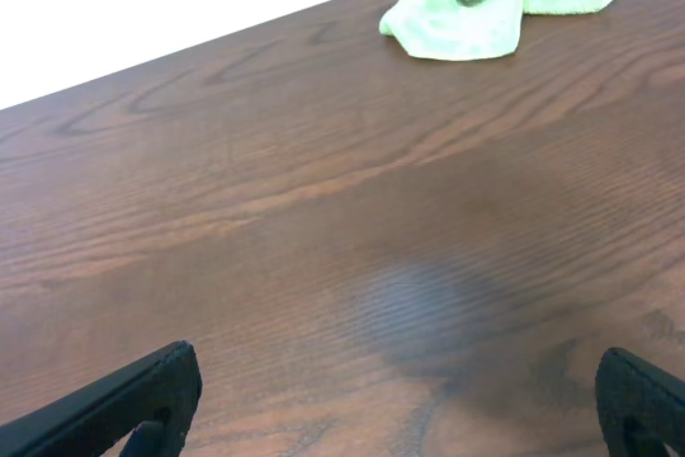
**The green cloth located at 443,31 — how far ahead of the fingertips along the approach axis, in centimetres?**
41.9 centimetres

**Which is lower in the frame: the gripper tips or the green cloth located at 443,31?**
the gripper tips

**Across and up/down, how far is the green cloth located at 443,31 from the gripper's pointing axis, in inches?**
right 2.0 inches, up 3.1 inches

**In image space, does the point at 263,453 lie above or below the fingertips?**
below

